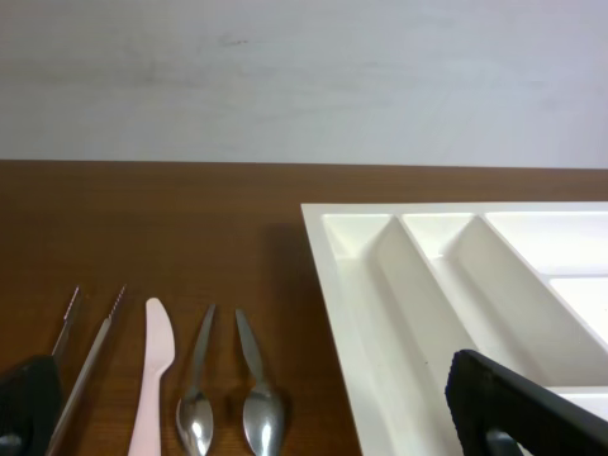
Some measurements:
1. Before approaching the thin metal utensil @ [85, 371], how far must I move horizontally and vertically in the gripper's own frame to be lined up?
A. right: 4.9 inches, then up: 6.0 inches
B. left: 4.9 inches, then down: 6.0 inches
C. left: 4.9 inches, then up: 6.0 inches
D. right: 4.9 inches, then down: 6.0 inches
B.
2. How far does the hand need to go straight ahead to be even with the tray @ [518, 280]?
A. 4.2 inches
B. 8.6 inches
B.
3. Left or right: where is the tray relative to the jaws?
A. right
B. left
A.
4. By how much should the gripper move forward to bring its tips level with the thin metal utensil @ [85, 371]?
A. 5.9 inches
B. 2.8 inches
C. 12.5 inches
A.
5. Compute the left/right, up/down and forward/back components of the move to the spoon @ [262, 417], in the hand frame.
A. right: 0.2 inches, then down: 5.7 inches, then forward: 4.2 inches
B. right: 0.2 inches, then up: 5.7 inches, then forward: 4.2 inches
A.
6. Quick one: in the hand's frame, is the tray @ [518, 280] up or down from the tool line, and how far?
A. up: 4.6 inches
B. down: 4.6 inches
B.
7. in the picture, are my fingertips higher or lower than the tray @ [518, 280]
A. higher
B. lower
B.
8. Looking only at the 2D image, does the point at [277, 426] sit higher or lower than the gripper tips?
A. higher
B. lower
B.
